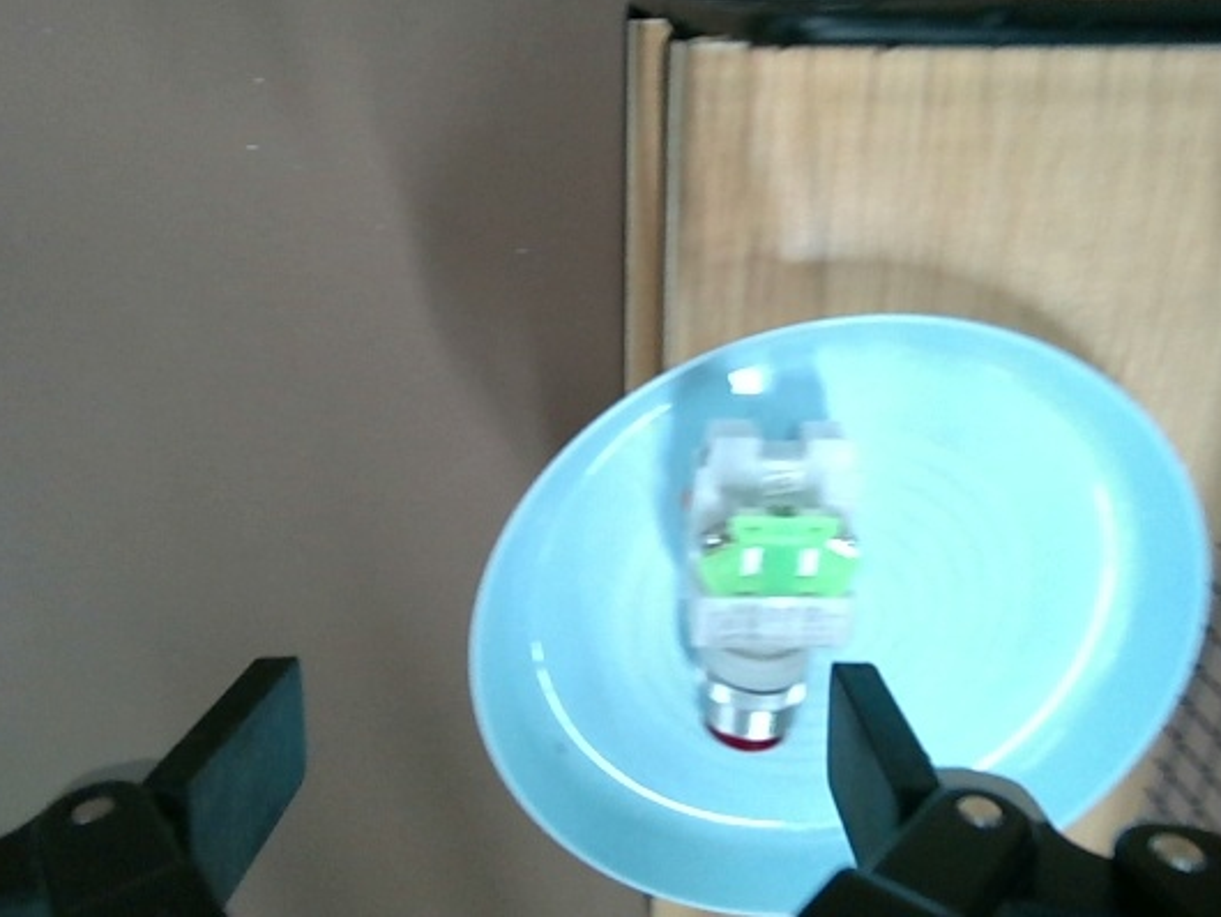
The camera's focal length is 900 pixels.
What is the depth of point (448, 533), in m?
0.41
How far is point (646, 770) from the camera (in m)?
0.26
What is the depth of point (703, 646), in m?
0.21
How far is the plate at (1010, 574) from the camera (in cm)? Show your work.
Physical size ≈ 18.3 cm
Edge pixels: (478, 723), (1191, 487)
Apparent size = √((1191 - 478)² + (723 - 487)²) = 751 px
Depth = focal length × physical size / apparent size = 900 × 18.3 / 751 = 21.9 cm
